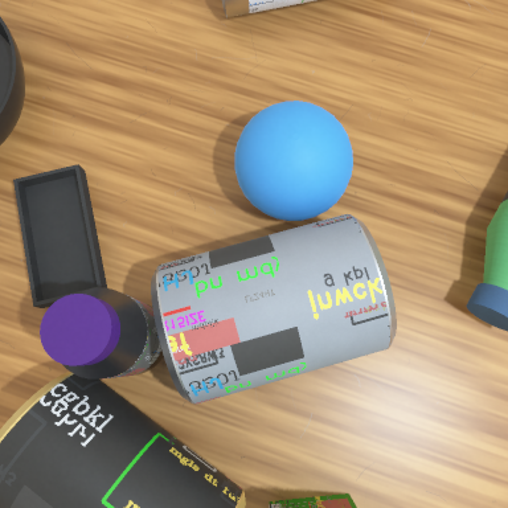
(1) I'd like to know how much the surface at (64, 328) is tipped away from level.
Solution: 0°
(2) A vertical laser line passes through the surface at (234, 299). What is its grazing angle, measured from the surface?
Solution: 83°
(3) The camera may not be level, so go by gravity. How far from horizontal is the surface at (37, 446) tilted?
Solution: 14°
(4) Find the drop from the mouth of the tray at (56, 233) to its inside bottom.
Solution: 0.4 inches
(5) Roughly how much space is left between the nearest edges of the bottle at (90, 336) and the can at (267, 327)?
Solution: 0.3 inches
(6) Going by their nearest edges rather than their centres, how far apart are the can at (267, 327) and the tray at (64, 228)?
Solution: 1.5 inches
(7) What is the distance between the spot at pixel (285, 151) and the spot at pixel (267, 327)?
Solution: 3.5 inches
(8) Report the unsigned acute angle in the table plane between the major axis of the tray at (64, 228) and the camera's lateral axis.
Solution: 76°
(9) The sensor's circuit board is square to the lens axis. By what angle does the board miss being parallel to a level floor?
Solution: 12°
